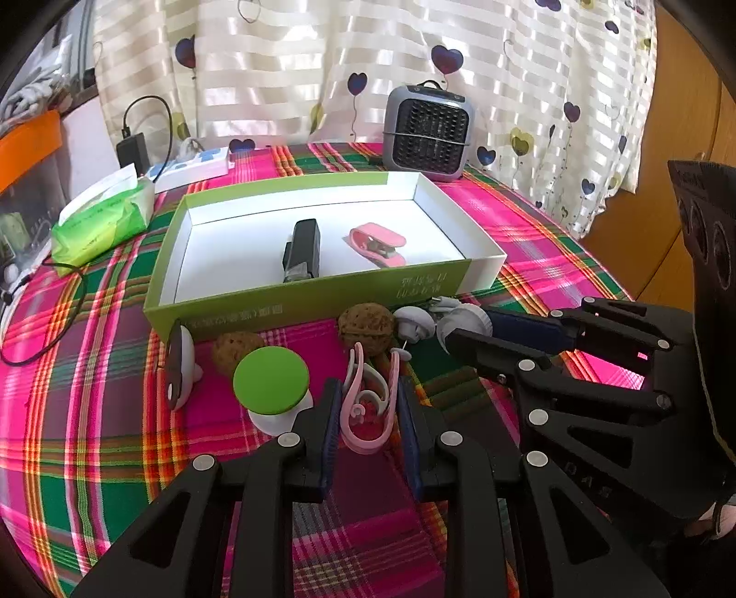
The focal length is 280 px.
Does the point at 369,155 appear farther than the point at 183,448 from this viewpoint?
Yes

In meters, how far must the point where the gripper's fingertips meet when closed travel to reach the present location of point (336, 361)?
0.032

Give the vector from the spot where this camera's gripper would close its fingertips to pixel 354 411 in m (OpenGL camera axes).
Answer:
(-0.005, -0.006, 0.021)

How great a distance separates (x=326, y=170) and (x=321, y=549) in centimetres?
39.2

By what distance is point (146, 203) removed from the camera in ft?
0.703

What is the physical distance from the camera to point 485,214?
12.29 inches

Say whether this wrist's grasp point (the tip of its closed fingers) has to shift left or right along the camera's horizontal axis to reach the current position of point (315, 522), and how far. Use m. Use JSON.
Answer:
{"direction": "left", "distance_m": 0.023}

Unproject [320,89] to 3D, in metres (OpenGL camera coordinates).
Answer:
(-0.079, 0.373, -0.363)

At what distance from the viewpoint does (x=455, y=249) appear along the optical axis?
9.60 inches

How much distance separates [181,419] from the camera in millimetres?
118

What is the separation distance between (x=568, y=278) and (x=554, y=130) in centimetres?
63.0

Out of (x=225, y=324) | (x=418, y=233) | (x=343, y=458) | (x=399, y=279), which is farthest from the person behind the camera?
(x=418, y=233)

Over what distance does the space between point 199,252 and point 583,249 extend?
0.456 m

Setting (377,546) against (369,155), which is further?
(369,155)

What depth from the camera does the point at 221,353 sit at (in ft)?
0.413

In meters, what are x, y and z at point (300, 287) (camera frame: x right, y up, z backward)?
(-0.035, 0.013, -0.145)

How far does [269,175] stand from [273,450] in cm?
35.3

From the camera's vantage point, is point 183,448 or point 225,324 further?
point 225,324

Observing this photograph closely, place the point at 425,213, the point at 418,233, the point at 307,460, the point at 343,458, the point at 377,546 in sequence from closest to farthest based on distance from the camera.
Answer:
the point at 307,460 < the point at 377,546 < the point at 343,458 < the point at 418,233 < the point at 425,213

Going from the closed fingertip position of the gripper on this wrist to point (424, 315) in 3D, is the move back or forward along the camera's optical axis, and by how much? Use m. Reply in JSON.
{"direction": "forward", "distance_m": 0.027}

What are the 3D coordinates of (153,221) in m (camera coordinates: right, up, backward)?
(-0.240, 0.102, -0.239)

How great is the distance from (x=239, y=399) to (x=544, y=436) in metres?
0.113

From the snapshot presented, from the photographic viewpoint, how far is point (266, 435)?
4.81 inches

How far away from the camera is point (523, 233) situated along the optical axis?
0.296 meters

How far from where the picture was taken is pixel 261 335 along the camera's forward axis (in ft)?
0.529

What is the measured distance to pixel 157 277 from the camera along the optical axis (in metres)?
0.141

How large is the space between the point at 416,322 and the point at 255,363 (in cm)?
8.7
